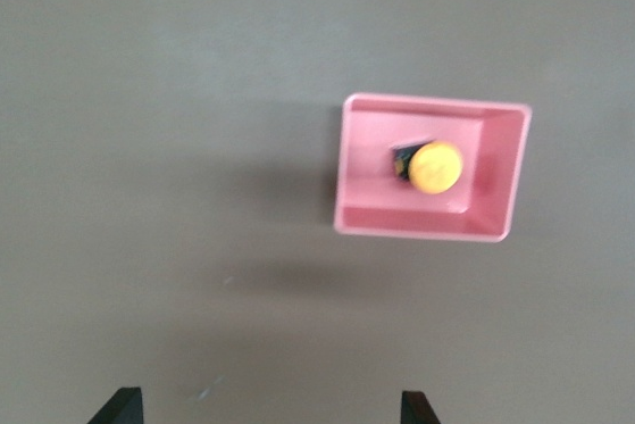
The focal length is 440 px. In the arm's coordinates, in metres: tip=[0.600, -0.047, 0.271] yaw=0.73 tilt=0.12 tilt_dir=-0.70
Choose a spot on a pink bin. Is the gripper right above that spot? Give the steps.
Pink bin: pixel (378, 205)
Spot straight below the gripper: (285, 235)
Gap right in the image ≈ 0.091 m
Gap up in the image ≈ 0.028 m
Image right, in the arm's axes = (cos(yaw), sin(yaw)) = (cos(0.73), sin(0.73)) = (0.745, 0.667)
Image up, in the arm's axes = (-sin(yaw), cos(yaw)) = (-0.667, 0.745)
Move = gap right × image right + gap up × image up = 0.091 × (0.745, 0.667) + 0.028 × (-0.667, 0.745) = (0.049, 0.082) m
New position = tip + move = (0.600, -0.047) + (0.049, 0.082) = (0.649, 0.035) m
Length of the move = √(0.049² + 0.082²) = 0.096 m
Lined up (within 0.02 m)? 0.096 ≥ 0.02, so no
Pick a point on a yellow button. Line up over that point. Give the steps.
Yellow button: pixel (434, 168)
Spot straight below the gripper: (285, 235)
Gap right in the image ≈ 0.117 m
Gap up in the image ≈ 0.070 m
Image right, in the arm's axes = (cos(yaw), sin(yaw)) = (cos(0.73), sin(0.73)) = (0.745, 0.667)
Image up, in the arm's axes = (-sin(yaw), cos(yaw)) = (-0.667, 0.745)
Move = gap right × image right + gap up × image up = 0.117 × (0.745, 0.667) + 0.070 × (-0.667, 0.745) = (0.040, 0.130) m
New position = tip + move = (0.600, -0.047) + (0.040, 0.130) = (0.640, 0.083) m
Length of the move = √(0.040² + 0.130²) = 0.136 m
Lined up already (within 0.02 m)? 0.136 ≥ 0.02, so no
